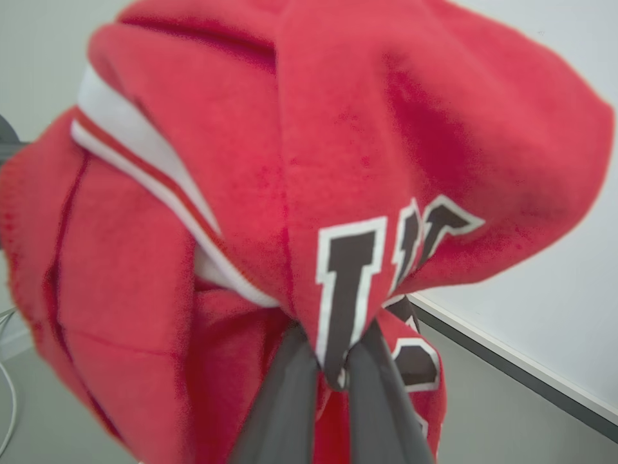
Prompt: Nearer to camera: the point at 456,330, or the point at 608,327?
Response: point at 608,327

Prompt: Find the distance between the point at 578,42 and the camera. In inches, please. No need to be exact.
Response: 15

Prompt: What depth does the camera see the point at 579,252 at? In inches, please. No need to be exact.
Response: 18

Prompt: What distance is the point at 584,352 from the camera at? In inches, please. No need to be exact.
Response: 19

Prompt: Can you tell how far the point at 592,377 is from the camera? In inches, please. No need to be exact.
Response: 19

